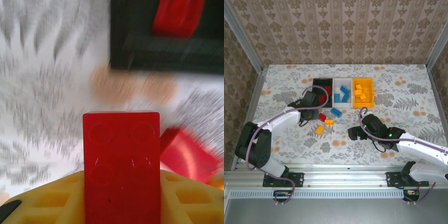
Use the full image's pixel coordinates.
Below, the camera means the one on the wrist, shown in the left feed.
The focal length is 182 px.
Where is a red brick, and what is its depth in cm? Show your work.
Location: (178, 16)
Edges: (154, 18), (199, 18)
Apparent size = 199 - 154 = 45 px
Physical size ≈ 3.6 cm
Distance = focal length * physical size / apparent size = 182 * 3.6 / 45 = 14.6 cm
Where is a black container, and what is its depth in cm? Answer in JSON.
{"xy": [187, 52], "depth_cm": 12.3}
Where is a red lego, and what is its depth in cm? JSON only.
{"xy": [121, 145], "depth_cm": 7.5}
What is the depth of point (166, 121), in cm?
16.1
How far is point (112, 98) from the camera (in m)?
0.162
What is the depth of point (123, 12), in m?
0.162
